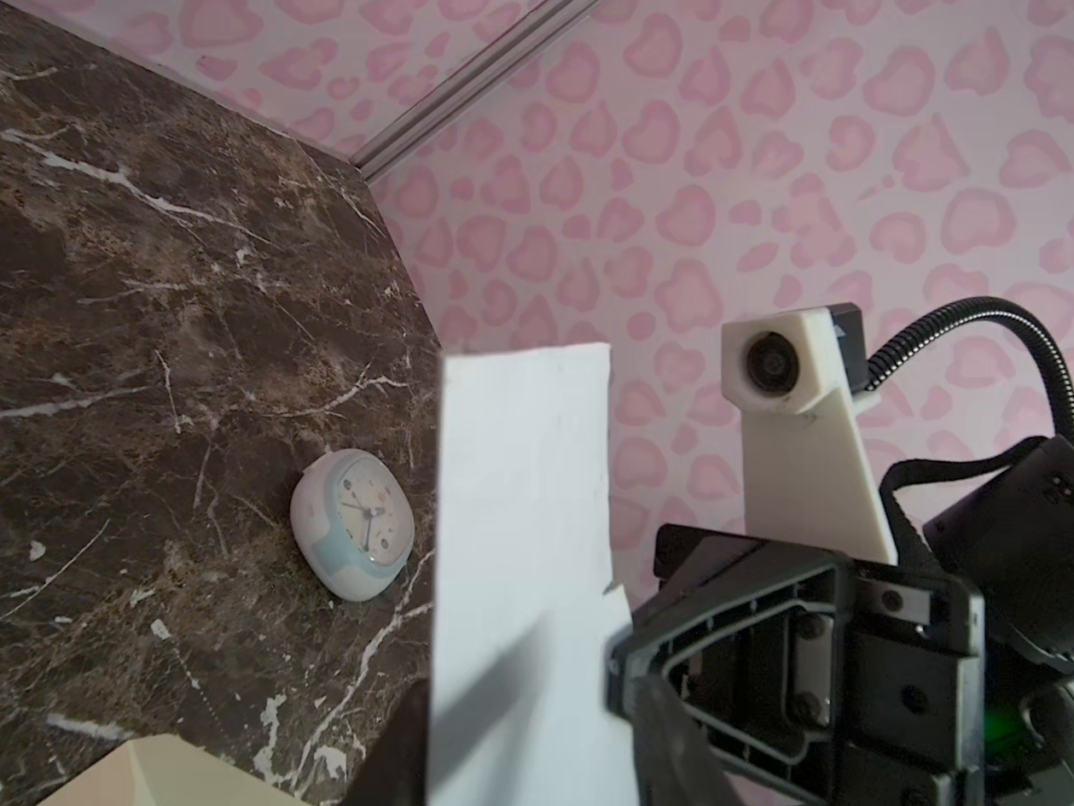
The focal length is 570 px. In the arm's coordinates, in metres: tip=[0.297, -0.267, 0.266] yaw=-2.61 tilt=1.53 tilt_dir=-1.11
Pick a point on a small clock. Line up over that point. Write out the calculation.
Small clock: at (350, 507)
Going straight down, the gripper lands at: (520, 716)
Gap right in the image ≈ 0.095 m (as if seen from straight overhead; perspective puts the point's pixel left of the landing spot)
Gap up in the image ≈ 0.260 m
Image right, in the arm's axes = (cos(yaw), sin(yaw)) = (cos(-2.61), sin(-2.61)) = (-0.862, -0.507)
Image up, in the arm's axes = (-sin(yaw), cos(yaw)) = (0.507, -0.862)
Move = gap right × image right + gap up × image up = 0.095 × (-0.862, -0.507) + 0.260 × (0.507, -0.862) = (0.050, -0.272) m
Target = tip + move = (0.297, -0.267) + (0.050, -0.272) = (0.347, -0.539) m
Distance to move = √(0.050² + (-0.272)²) = 0.277 m
Lined up before the move (within 0.02 m)? 0.277 ≥ 0.02, so no
